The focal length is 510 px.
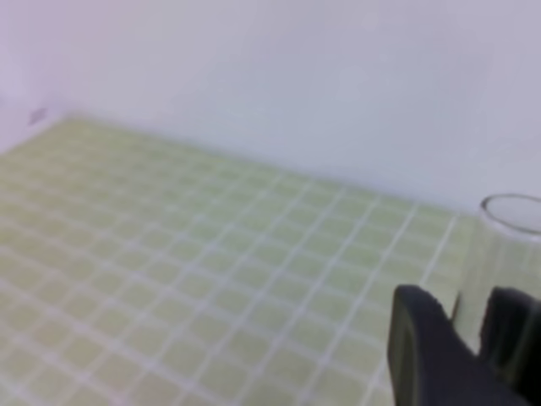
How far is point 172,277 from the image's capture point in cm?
57.0

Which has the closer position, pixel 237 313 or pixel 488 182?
pixel 237 313

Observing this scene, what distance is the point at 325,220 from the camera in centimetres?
62.5

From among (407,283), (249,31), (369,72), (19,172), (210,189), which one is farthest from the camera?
(19,172)

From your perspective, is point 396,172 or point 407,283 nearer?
point 407,283

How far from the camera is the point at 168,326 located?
51.2 centimetres

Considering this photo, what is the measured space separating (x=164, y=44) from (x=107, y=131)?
0.223 meters

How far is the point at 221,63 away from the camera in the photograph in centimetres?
67.9

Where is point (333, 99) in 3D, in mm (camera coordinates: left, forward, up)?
(-87, 621, 143)

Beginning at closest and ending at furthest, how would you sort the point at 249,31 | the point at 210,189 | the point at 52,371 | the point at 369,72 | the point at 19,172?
1. the point at 52,371
2. the point at 369,72
3. the point at 249,31
4. the point at 210,189
5. the point at 19,172

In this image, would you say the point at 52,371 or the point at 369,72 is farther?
the point at 369,72

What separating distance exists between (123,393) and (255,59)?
16.42 inches

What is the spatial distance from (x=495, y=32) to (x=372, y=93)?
143 millimetres

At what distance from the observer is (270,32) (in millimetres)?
613

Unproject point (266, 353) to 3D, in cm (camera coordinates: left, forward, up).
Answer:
(-0.5, 47.4, -12.5)

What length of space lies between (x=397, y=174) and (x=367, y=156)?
0.043 m

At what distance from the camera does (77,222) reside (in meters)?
0.673

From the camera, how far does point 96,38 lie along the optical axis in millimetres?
789

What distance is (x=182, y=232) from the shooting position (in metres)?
0.634

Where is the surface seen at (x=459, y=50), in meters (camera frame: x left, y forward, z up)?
(-0.196, 0.512, 0.165)

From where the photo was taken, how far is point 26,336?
0.522m

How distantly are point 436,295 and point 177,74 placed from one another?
465 millimetres

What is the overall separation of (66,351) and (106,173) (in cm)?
33.1
